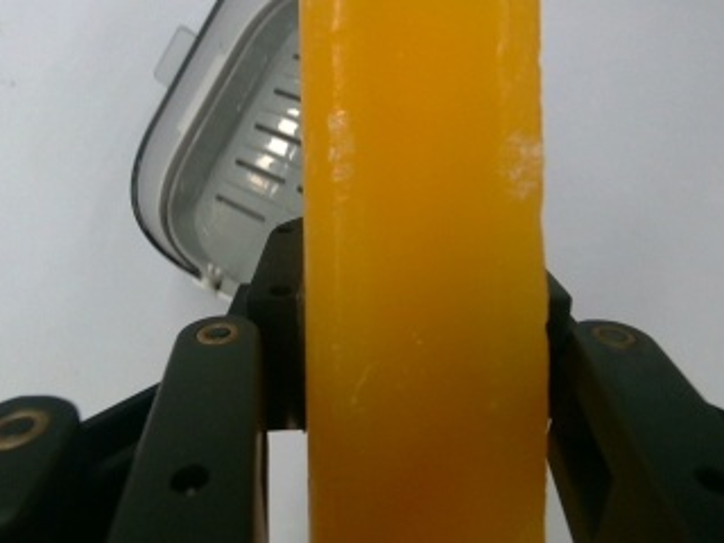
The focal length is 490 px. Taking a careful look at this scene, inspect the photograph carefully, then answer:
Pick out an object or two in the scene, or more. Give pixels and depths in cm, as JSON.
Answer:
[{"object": "slotted grey soap dish", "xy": [220, 159], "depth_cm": 19.8}]

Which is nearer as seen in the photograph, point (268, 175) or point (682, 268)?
point (268, 175)

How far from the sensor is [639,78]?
0.218 m

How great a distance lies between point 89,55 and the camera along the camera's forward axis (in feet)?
0.772

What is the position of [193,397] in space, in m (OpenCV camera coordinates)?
(-0.022, 0.016, 0.064)

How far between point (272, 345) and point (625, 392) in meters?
0.054

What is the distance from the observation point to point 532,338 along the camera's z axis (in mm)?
73

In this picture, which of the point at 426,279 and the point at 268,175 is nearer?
the point at 426,279

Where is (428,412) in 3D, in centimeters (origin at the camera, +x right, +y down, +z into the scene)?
(1.0, 2.1, 7.2)

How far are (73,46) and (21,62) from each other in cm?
2.7

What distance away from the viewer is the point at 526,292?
0.073 meters

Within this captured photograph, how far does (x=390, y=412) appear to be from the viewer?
71mm

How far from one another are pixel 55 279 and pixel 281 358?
0.192m

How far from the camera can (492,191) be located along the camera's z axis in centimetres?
7.1

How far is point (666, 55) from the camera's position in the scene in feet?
0.716

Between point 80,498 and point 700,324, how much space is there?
0.764ft

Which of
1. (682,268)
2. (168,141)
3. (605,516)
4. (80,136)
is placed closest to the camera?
(605,516)

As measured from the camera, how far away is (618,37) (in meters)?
0.220
